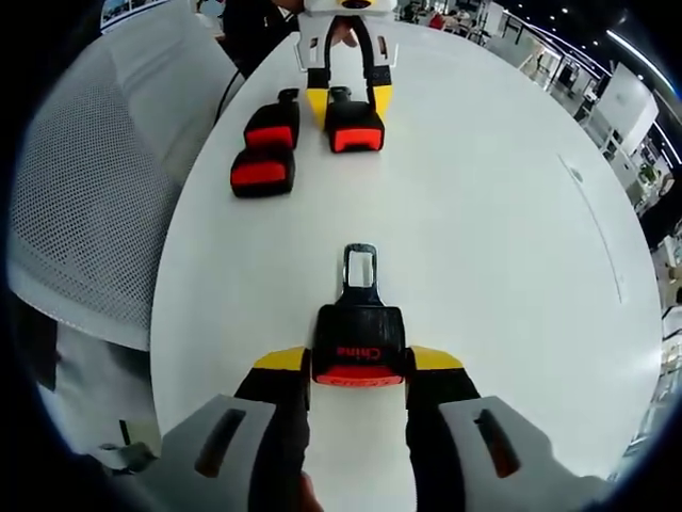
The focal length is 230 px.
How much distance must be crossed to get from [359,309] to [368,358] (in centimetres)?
3.0

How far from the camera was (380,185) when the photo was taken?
18.5 centimetres

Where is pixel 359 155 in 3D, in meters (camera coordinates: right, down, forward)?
(0.011, -0.095, 0.200)

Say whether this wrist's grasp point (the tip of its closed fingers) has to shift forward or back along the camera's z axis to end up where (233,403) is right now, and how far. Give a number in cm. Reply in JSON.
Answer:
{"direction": "back", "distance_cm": 7.0}

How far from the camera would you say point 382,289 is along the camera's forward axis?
146 mm

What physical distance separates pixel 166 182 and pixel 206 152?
5.8 cm

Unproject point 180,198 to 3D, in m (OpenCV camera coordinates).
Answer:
(-0.165, -0.056, 0.172)

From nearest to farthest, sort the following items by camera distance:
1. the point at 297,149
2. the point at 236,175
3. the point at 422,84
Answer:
the point at 236,175 < the point at 297,149 < the point at 422,84

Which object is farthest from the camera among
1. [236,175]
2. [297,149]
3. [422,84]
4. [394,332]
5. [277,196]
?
[422,84]

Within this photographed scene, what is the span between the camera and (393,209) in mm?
174

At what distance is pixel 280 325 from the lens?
0.435ft

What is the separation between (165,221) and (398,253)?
0.23 metres

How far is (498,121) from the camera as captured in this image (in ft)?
0.88

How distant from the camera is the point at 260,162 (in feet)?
0.50

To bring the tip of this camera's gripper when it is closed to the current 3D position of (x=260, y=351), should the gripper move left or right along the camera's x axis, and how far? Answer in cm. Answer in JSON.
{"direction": "left", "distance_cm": 5.9}

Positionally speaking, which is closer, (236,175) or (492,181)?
(236,175)

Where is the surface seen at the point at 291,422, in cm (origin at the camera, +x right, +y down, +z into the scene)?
(-1.9, 5.5, 5.8)

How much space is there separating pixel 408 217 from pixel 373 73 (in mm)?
146

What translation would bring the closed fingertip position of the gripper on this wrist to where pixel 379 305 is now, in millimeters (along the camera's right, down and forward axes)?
(15, -32, 7)

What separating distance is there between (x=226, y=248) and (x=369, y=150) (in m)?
0.16

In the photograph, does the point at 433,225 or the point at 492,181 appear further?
the point at 492,181

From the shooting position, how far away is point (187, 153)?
0.21 meters

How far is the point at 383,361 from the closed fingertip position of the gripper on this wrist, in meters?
0.02

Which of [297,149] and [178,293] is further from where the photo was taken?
[297,149]

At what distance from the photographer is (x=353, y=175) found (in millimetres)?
188

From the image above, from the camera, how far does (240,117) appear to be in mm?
232
